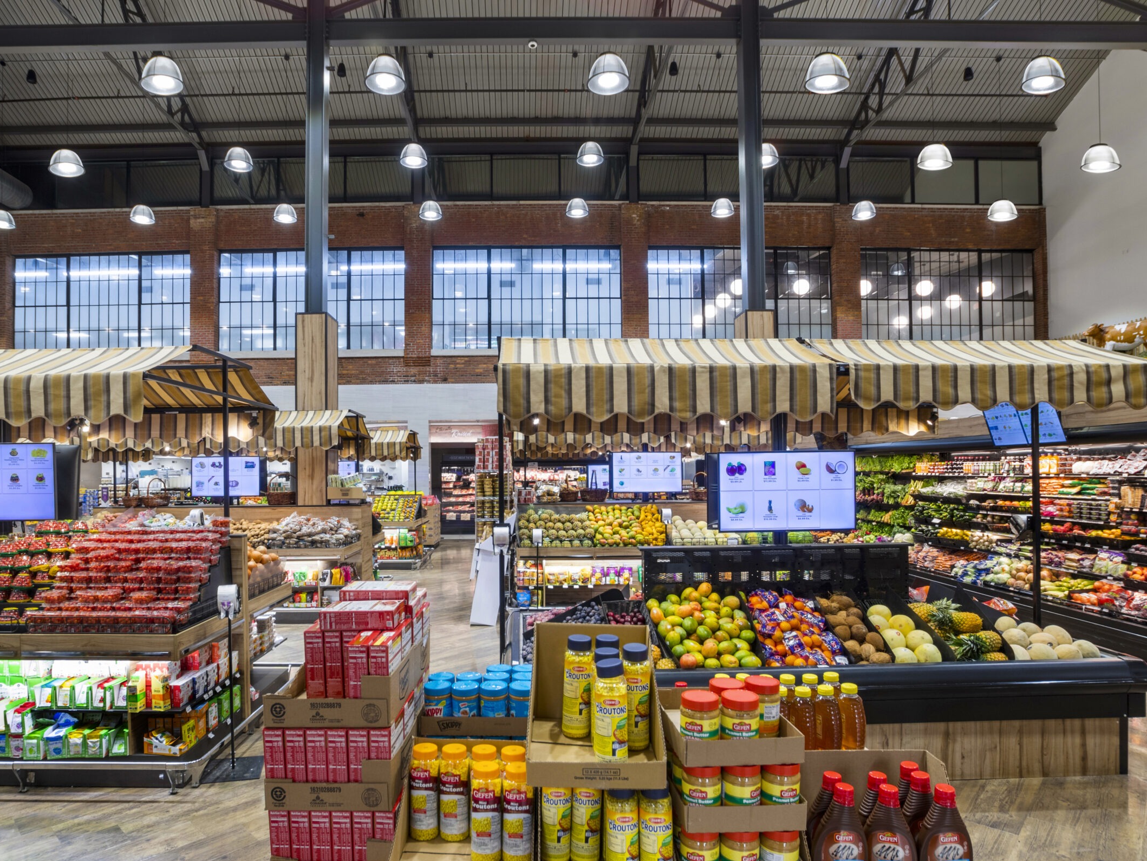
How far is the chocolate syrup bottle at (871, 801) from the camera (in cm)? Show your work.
Endpoints: (885, 774), (862, 825)
Real size ≈ 15.4 cm
Size in the image = √((885 - 862)² + (825 - 774)²) = 56 px
Focal length ≈ 650 px
Distance = focal length · real size / size in the image = 650 · 15.4 / 56 = 178.8 cm
